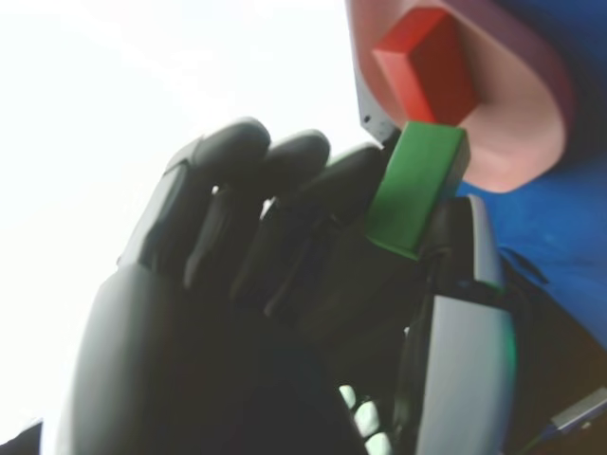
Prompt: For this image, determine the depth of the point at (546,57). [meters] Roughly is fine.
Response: About 0.12 metres

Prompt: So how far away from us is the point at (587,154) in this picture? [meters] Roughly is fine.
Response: About 0.14 metres

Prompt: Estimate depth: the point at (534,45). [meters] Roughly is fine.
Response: About 0.12 metres

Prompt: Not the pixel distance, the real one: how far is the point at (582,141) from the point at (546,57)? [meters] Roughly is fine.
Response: About 0.05 metres

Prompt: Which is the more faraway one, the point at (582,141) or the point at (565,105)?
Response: The point at (582,141)

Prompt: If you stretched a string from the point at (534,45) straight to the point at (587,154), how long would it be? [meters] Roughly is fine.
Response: About 0.06 metres

